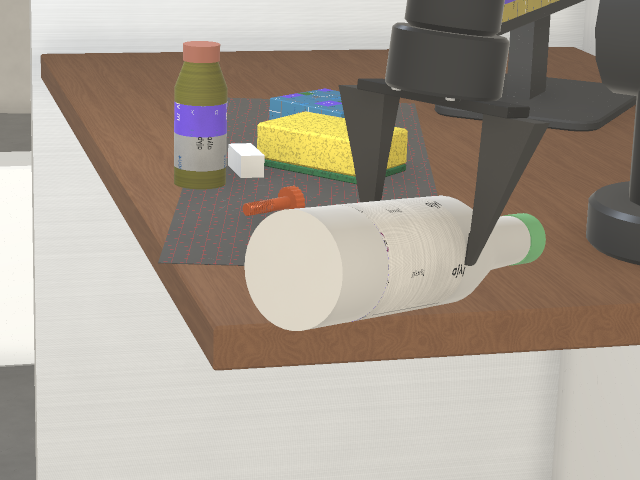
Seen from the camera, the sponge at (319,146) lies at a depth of 5 feet.
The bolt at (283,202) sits 4 feet from the camera.
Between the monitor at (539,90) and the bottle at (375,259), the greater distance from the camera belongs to the monitor.
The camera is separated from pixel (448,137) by 5 feet.
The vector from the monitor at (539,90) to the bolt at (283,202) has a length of 2 feet.
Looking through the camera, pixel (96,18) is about 7 feet away.
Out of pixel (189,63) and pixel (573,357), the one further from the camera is pixel (573,357).
